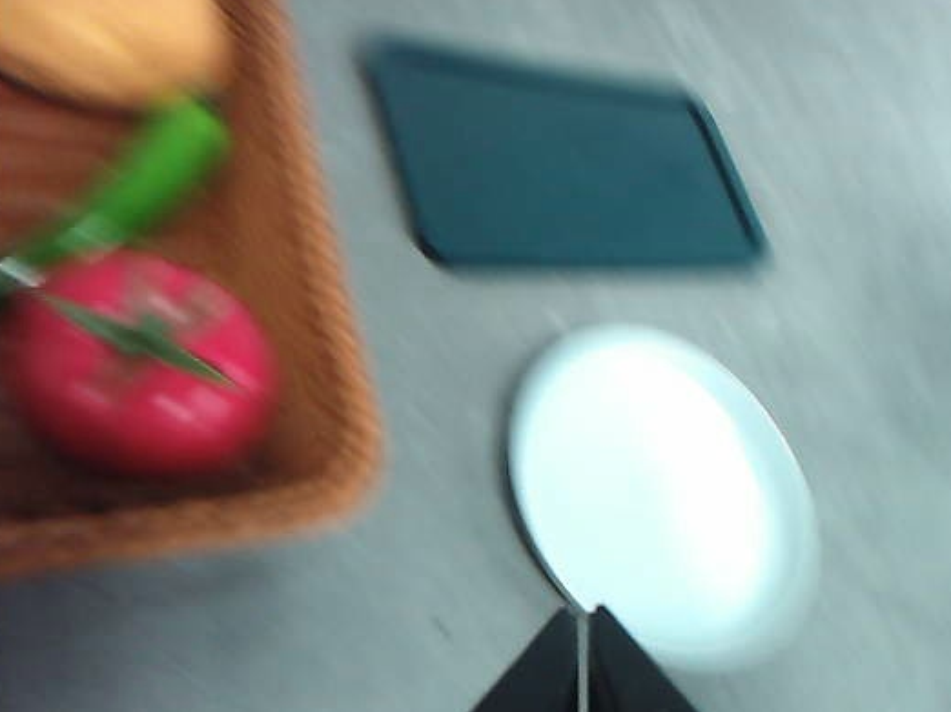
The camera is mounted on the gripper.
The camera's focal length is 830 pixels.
Question: Which direction, left or right, do you sweep the green pepper at pixel <179, 144> to get it closer to the gripper, as the camera sees it? Format: JSON
Answer: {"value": "right"}

Question: Would a gripper starting at the right edge of the image have less or more risk of hitting the green pepper at pixel <179, 144> than one at the left edge? Format: JSON
Answer: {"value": "less"}

